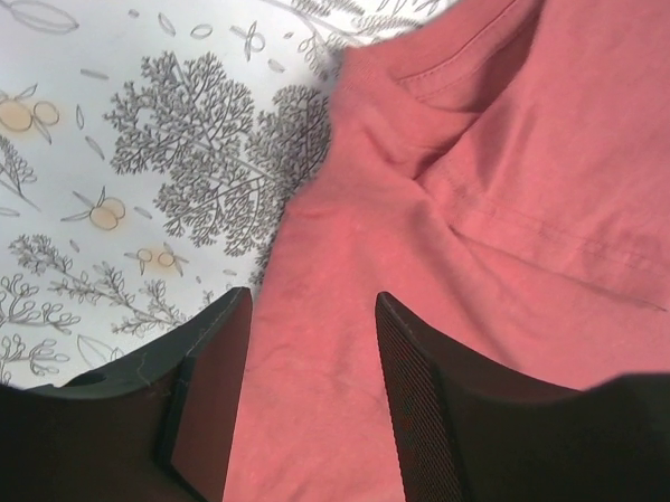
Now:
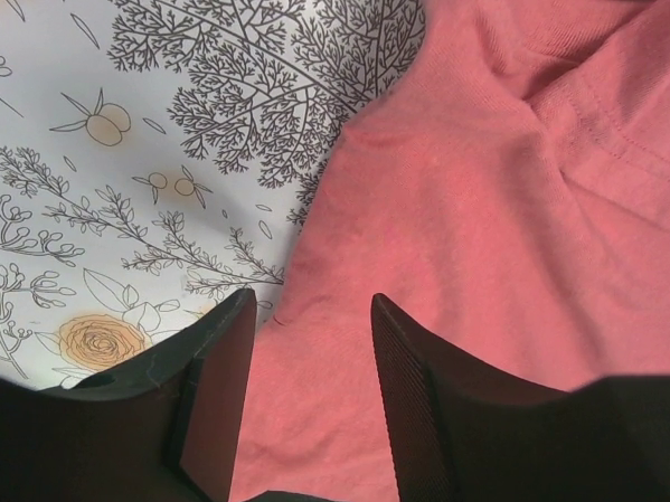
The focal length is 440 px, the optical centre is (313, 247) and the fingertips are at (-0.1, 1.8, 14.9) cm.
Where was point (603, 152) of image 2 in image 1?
[478, 212]
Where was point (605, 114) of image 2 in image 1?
[471, 185]
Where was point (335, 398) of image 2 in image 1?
[302, 447]
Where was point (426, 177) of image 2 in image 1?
[354, 240]
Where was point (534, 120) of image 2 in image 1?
[420, 191]
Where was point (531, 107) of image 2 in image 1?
[418, 183]
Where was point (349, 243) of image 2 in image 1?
[300, 297]
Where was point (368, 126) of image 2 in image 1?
[304, 204]
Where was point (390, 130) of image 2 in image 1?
[320, 205]
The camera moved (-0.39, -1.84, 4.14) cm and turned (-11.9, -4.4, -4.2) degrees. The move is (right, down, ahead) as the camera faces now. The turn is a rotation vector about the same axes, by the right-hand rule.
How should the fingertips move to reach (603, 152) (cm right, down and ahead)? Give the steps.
Same point in image 1: (478, 212)
Lens distortion: small
Without the rotation = (478, 212) rotated by (11.9, 4.4, 4.2) degrees = (531, 129)
Shift in x = 531 - 603 = -72 px
Pixels from centre = 531 - 313 = 218 px
Depth = (focal length × move right - pixels from centre × move ahead) / shift = (440 × (-0.39) - 218 × 4.14) / (-72) = (-171.6 - 902.52) / (-72) = -1074.12 / (-72) = 14.9 cm
Right of the camera = (x - centre x) × depth / focal length = (603 - 313) × 14.9 / 440 = 9.8 cm
Down from the camera = (y - centre y) × depth / focal length = (152 - 247) × 14.9 / 440 = -3.2 cm
Offset = (right, down, depth) - fingertips = (9.8, -3.2, 14.9) - (-0.1, 1.8, 14.9) = (9.9, -5.0, 0.0) cm
If I closed now, would that point be between the fingertips? no
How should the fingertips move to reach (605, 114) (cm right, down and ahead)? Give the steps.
Same point in image 1: (471, 185)
Lens distortion: small
Without the rotation = (471, 185) rotated by (11.9, 4.4, 4.2) degrees = (528, 98)
Shift in x = 528 - 605 = -77 px
Pixels from centre = 528 - 313 = 215 px
Depth = (focal length × move right - pixels from centre × move ahead) / shift = (440 × (-0.39) - 215 × 4.14) / (-77) = (-171.6 - 890.1) / (-77) = -1061.7 / (-77) = 13.8 cm
Right of the camera = (x - centre x) × depth / focal length = (605 - 313) × 13.8 / 440 = 9.2 cm
Down from the camera = (y - centre y) × depth / focal length = (114 - 247) × 13.8 / 440 = -4.2 cm
Offset = (right, down, depth) - fingertips = (9.2, -4.2, 13.8) - (-0.1, 1.8, 14.9) = (9.3, -6.0, -1.1) cm
If I closed now, would that point be between the fingertips? no
